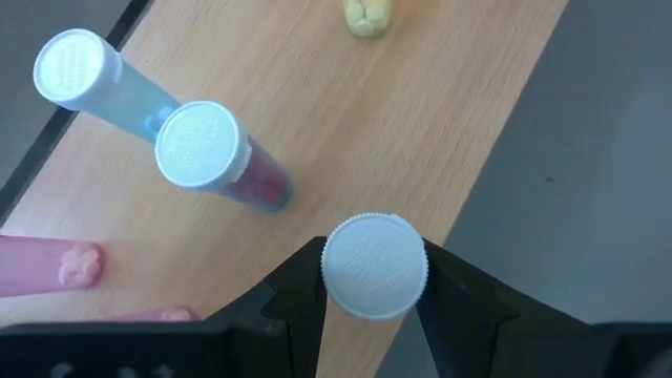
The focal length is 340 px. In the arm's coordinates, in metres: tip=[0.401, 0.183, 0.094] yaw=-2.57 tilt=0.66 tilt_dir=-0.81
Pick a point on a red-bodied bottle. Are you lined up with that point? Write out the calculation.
Red-bodied bottle: at (206, 152)
Going straight down, the gripper lands at: (370, 251)
Error right in the picture ≈ -0.044 m
Error up in the picture ≈ 0.025 m
Picture right, in the arm's axes = (cos(yaw), sin(yaw)) = (cos(-2.57), sin(-2.57)) = (-0.841, -0.541)
Picture up, in the arm's axes = (-sin(yaw), cos(yaw)) = (0.541, -0.841)
Move = error right · picture right + error up · picture up = -0.044 · (-0.841, -0.541) + 0.025 · (0.541, -0.841) = (0.051, 0.003) m
Target = tip + move = (0.401, 0.183) + (0.051, 0.003) = (0.452, 0.186) m
Length of the move = √(0.051² + 0.003²) = 0.051 m
Lined up (within 0.02 m)? 0.051 ≥ 0.02, so no
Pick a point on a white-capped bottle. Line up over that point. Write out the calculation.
White-capped bottle: at (374, 265)
Going straight down, the gripper lands at: (370, 251)
Error right in the picture ≈ 0.002 m
Error up in the picture ≈ -0.006 m
Picture right, in the arm's axes = (cos(yaw), sin(yaw)) = (cos(-2.57), sin(-2.57)) = (-0.841, -0.541)
Picture up, in the arm's axes = (-sin(yaw), cos(yaw)) = (0.541, -0.841)
Move = error right · picture right + error up · picture up = 0.002 · (-0.841, -0.541) + (-0.006) · (0.541, -0.841) = (-0.005, 0.004) m
Target = tip + move = (0.401, 0.183) + (-0.005, 0.004) = (0.396, 0.187) m
Length of the move = √((-0.005)² + 0.004²) = 0.006 m
Lined up already (within 0.02 m)? 0.006 < 0.02, so yes
